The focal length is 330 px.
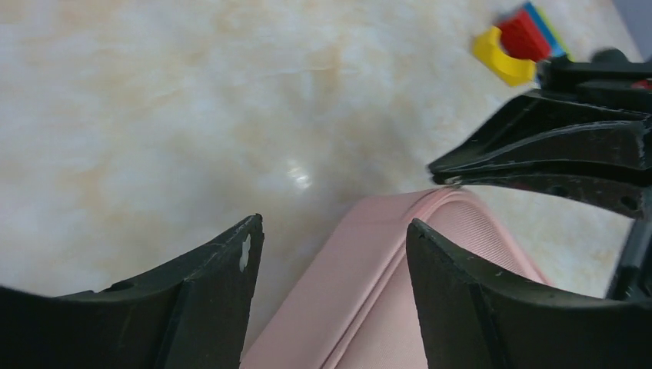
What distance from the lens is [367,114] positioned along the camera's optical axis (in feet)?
0.98

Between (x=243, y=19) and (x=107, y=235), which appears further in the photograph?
(x=243, y=19)

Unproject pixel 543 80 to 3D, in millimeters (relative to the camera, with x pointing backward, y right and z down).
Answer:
(-211, 136, -67)

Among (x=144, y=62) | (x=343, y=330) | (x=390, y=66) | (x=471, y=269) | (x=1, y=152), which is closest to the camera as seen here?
(x=471, y=269)

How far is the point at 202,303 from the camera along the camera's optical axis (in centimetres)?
8.4

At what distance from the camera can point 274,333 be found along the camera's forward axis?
0.21 m

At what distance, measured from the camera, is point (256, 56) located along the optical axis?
260 millimetres

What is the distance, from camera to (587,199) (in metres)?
0.17

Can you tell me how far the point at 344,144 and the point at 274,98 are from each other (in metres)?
0.07

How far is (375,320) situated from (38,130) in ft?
0.73

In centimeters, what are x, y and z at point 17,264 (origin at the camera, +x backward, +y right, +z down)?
(-18.3, -17.5, 4.5)

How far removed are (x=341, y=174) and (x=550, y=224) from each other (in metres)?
0.29

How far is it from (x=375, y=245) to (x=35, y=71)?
0.750 feet

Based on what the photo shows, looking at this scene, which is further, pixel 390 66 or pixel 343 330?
pixel 390 66

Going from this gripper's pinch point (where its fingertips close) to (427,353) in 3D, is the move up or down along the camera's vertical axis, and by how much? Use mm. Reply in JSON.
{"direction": "down", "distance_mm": 39}

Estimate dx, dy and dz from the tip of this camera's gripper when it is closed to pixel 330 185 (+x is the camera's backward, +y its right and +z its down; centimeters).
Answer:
(-12.6, 0.0, -1.8)

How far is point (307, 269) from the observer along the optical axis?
25.0 centimetres

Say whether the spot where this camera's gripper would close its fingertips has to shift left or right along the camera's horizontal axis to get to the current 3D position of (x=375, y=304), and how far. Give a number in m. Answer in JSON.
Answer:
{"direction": "right", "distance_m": 0.023}

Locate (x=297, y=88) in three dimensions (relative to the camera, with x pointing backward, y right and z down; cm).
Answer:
(-27.2, -2.8, -7.9)

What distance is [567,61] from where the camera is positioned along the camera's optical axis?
0.658 feet

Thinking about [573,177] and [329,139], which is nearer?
[573,177]

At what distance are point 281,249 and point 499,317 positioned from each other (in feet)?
0.66

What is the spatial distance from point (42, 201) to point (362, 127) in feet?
0.76

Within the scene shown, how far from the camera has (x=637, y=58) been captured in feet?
1.88

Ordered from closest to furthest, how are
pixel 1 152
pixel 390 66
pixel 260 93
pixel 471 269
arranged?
pixel 471 269 → pixel 1 152 → pixel 260 93 → pixel 390 66

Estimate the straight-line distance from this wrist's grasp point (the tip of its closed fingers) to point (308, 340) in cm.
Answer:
7.1

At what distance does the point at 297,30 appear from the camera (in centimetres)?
27.9
